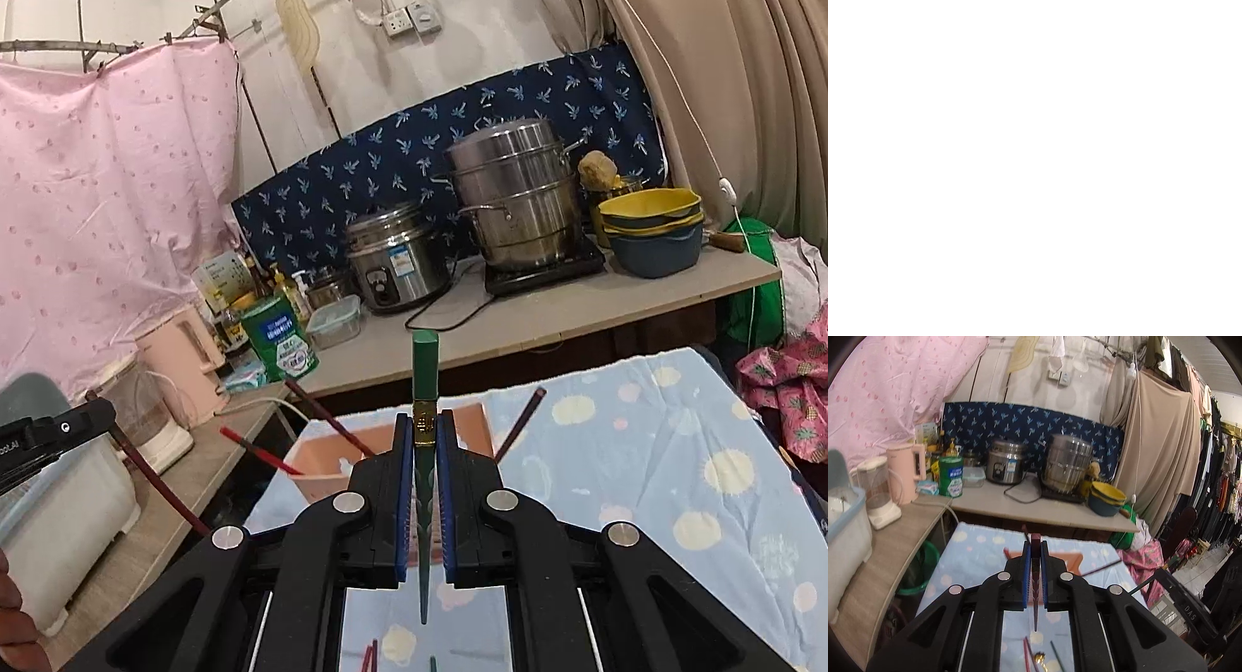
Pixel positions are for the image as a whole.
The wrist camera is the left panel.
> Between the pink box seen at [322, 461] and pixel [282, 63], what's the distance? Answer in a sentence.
The direct distance between the pink box seen at [322, 461] and pixel [282, 63] works out to 55.1 inches.
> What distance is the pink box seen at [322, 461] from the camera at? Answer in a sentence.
The pink box seen at [322, 461] has a depth from the camera of 15.1 inches.
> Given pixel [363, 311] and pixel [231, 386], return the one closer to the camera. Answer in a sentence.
Between pixel [231, 386] and pixel [363, 311], the nearer to the camera turns out to be pixel [231, 386].
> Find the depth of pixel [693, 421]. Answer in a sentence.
The distance from the camera to pixel [693, 421] is 14.9 inches.
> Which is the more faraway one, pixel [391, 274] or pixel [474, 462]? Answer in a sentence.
Of pixel [391, 274] and pixel [474, 462], the one farther from the camera is pixel [391, 274].
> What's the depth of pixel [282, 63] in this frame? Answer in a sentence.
The estimated depth of pixel [282, 63] from the camera is 44.0 inches.
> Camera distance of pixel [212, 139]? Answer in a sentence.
By my estimate, pixel [212, 139] is 44.2 inches from the camera.
